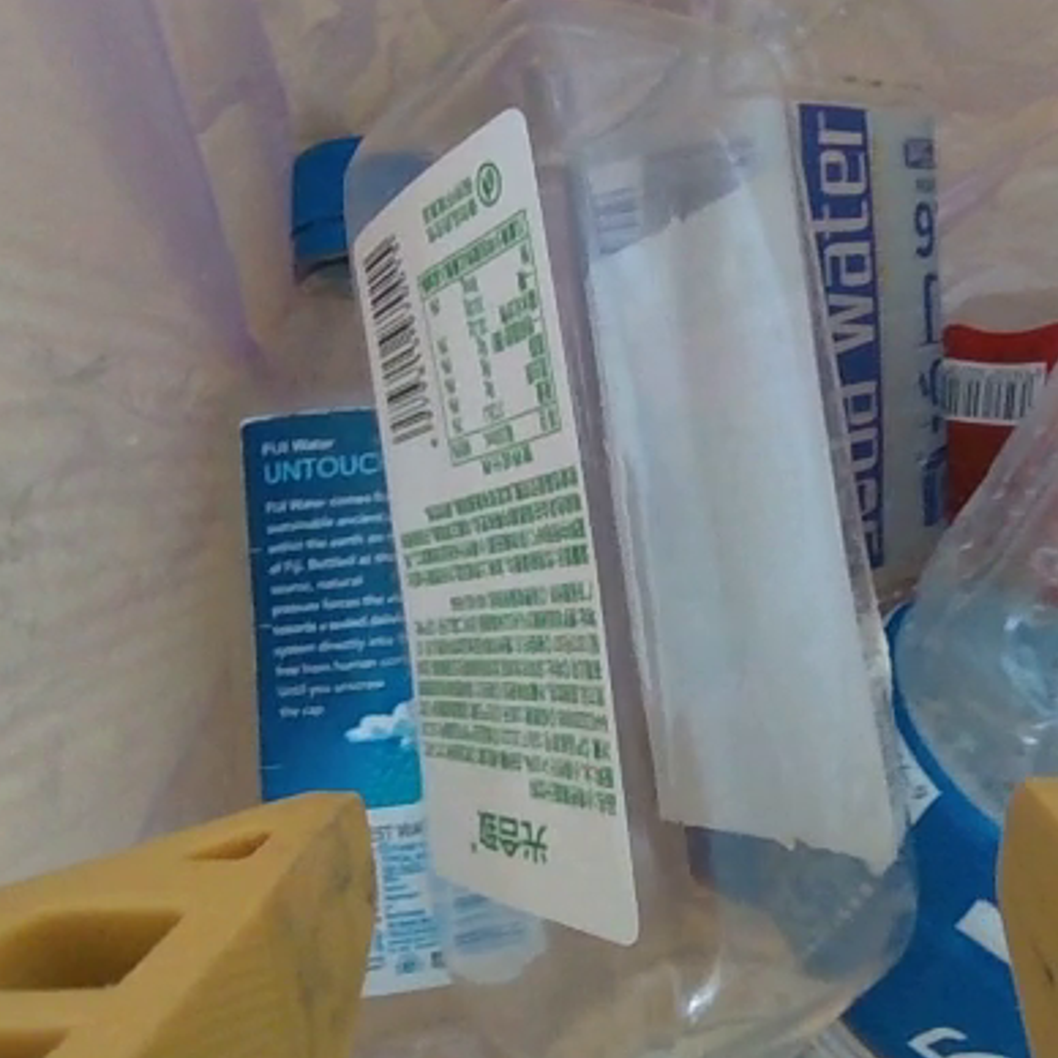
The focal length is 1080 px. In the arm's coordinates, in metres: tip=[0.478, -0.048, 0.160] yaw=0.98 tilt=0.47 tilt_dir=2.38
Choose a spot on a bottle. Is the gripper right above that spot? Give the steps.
Bottle: pixel (642, 603)
Spot straight below the gripper: (663, 746)
Error right in the picture ≈ -0.003 m
Error up in the picture ≈ 0.016 m
Picture right, in the arm's axes = (cos(yaw), sin(yaw)) = (cos(0.98), sin(0.98)) = (0.557, 0.830)
Picture up, in the arm's axes = (-sin(yaw), cos(yaw)) = (-0.830, 0.557)
Move = error right × picture right + error up × picture up = -0.003 × (0.557, 0.830) + 0.016 × (-0.830, 0.557) = (-0.015, 0.006) m
Target = tip + move = (0.478, -0.048) + (-0.015, 0.006) = (0.463, -0.042) m
Length of the move = √((-0.015)² + 0.006²) = 0.016 m
Lined up (within 0.02 m)? 0.016 < 0.02, so yes
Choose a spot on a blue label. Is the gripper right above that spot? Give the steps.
Blue label: pixel (328, 609)
Spot straight below the gripper: (663, 746)
Error right in the picture ≈ -0.051 m
Error up in the picture ≈ 0.011 m
Picture right, in the arm's axes = (cos(yaw), sin(yaw)) = (cos(0.98), sin(0.98)) = (0.557, 0.830)
Picture up, in the arm's axes = (-sin(yaw), cos(yaw)) = (-0.830, 0.557)
Move = error right × picture right + error up × picture up = -0.051 × (0.557, 0.830) + 0.011 × (-0.830, 0.557) = (-0.038, -0.036) m
Target = tip + move = (0.478, -0.048) + (-0.038, -0.036) = (0.440, -0.084) m
Length of the move = √((-0.038)² + (-0.036)²) = 0.052 m
Lined up (within 0.02 m)? 0.052 ≥ 0.02, so no
